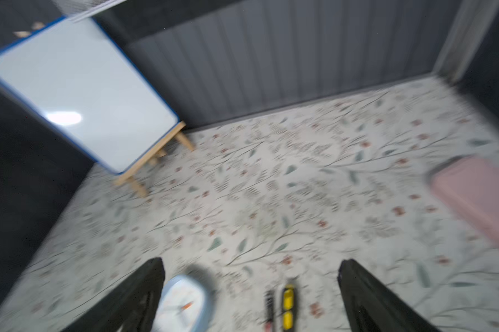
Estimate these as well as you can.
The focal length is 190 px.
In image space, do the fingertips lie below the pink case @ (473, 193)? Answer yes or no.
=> Yes.
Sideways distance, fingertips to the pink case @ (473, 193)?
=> Roughly 340 mm right for the pink case.
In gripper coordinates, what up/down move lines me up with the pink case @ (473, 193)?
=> It's 83 mm down in the gripper's frame.
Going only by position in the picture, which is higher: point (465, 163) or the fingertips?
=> In the picture, point (465, 163) appears higher than the fingertips.
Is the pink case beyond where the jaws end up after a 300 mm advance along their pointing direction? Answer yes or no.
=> No
